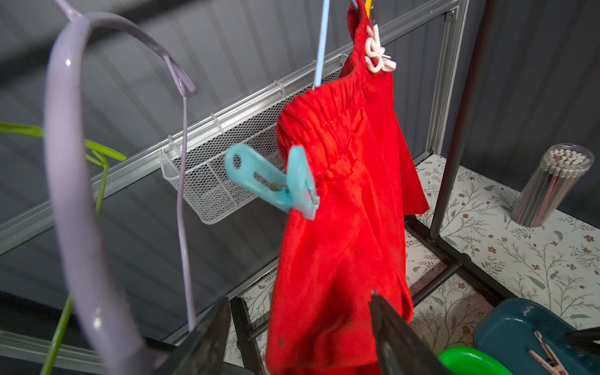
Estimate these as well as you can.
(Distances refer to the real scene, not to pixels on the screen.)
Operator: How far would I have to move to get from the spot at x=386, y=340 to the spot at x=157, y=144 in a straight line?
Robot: 0.439 meters
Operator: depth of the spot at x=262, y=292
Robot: 0.630 meters
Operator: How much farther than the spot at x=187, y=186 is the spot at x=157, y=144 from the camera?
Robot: 0.058 meters
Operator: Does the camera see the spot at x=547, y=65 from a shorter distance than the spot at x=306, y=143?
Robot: no
